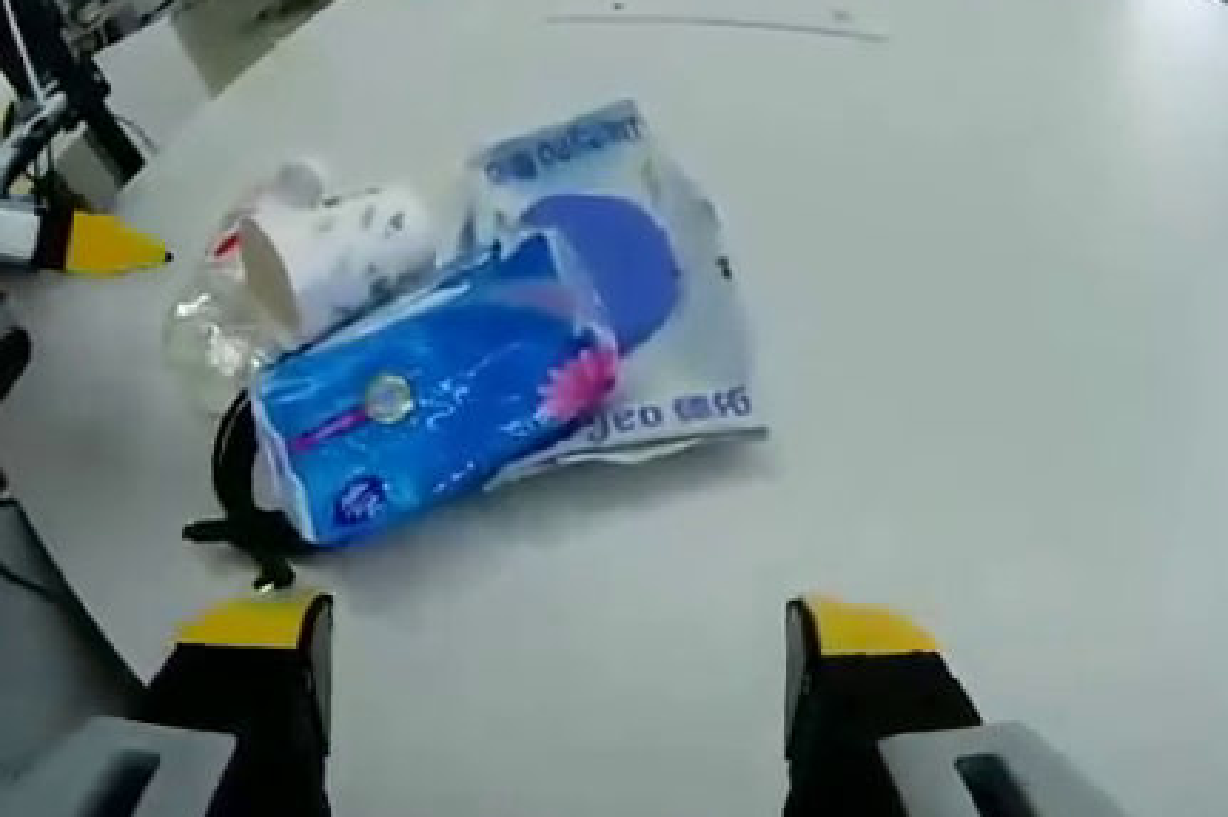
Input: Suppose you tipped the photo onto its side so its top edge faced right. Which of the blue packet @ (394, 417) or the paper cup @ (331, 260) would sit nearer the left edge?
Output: the blue packet
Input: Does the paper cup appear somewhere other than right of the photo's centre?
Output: yes
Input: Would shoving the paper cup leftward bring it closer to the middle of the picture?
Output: no
